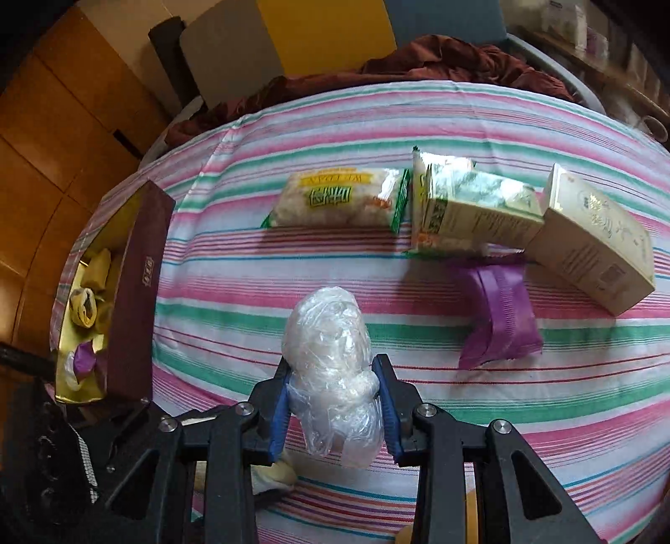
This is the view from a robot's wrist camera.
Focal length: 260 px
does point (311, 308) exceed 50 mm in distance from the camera Yes
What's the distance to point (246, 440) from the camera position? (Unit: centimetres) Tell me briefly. The distance between the lens and point (246, 440) is 6.7 cm.
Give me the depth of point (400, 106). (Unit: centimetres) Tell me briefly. Point (400, 106) appears at a camera distance of 23.6 cm.
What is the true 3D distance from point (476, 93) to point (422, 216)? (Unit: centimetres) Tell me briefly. The estimated distance from point (422, 216) to point (476, 93) is 26.3 cm.
